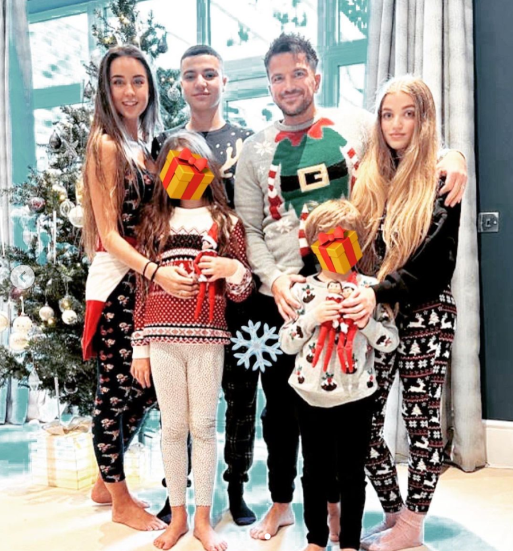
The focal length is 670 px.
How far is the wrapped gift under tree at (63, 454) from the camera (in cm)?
274.4
